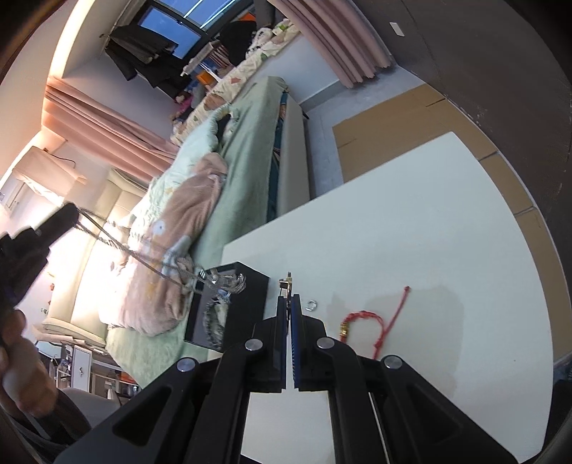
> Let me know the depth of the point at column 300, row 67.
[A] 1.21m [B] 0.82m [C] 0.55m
A
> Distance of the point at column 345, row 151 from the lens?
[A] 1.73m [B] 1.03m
B
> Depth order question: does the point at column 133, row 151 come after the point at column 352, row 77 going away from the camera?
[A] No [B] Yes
B
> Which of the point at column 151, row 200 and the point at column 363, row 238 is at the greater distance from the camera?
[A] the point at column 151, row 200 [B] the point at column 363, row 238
A
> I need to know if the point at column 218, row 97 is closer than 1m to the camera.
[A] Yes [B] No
B
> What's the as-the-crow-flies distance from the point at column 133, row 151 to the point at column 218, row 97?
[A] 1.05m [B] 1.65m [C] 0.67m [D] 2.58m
A
